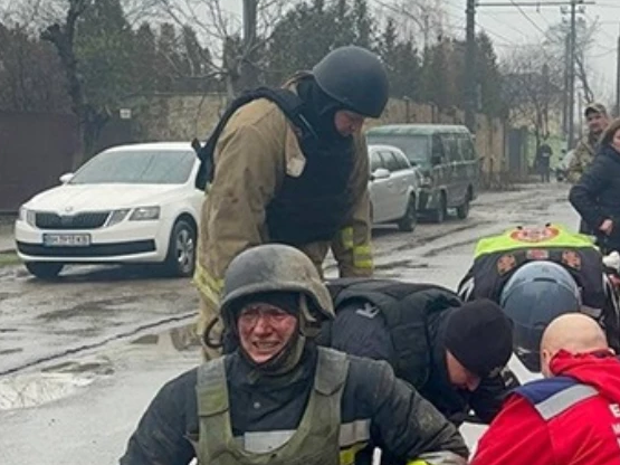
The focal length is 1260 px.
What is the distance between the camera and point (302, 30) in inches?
1680

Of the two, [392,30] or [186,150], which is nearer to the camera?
[186,150]

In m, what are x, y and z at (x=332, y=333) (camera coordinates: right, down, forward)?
(0.06, 0.29, 3.68)

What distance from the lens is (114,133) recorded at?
31.8 m

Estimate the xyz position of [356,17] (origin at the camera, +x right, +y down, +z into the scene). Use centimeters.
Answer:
(193, -872, 5176)

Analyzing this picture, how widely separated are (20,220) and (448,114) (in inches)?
1463

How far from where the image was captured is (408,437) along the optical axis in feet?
10.4

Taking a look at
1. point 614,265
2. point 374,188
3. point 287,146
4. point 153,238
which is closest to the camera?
point 287,146

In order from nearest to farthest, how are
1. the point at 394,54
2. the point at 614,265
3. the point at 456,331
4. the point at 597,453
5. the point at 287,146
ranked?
the point at 597,453 < the point at 456,331 < the point at 287,146 < the point at 614,265 < the point at 394,54

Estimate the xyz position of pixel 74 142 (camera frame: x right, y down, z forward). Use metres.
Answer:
(-4.94, -1.89, 27.53)

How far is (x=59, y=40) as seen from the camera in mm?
26393

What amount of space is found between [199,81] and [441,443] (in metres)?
37.0

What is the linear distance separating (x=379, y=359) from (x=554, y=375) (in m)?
0.66

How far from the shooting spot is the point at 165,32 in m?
38.1

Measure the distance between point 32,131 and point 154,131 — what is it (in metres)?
11.9

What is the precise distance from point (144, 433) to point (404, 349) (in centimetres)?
82

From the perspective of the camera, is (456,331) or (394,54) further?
(394,54)

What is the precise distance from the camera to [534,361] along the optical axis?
153 inches

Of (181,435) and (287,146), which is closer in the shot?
(181,435)

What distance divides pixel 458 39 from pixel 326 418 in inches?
2292

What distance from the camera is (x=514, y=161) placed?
5567 cm

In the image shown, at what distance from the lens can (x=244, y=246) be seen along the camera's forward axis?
15.0 ft

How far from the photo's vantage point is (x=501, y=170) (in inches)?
1984
